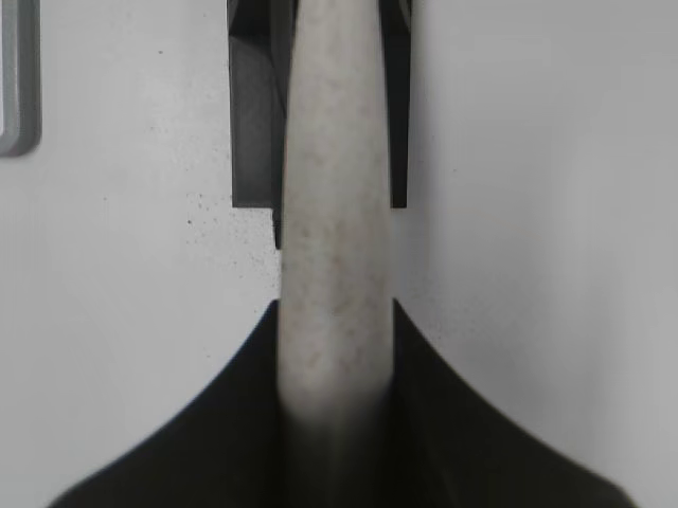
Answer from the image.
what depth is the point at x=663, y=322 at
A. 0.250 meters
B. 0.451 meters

A.

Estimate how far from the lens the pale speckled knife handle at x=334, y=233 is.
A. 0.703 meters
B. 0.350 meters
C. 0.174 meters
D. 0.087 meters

D.

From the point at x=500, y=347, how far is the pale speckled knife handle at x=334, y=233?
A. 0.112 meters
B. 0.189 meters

B.

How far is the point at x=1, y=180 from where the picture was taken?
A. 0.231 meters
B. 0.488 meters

A.

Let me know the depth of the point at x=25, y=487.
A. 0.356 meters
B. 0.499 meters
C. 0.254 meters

C.

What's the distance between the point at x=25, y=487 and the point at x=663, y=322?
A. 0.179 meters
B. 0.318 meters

B.

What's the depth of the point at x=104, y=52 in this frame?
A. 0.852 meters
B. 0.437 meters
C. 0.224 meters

C.

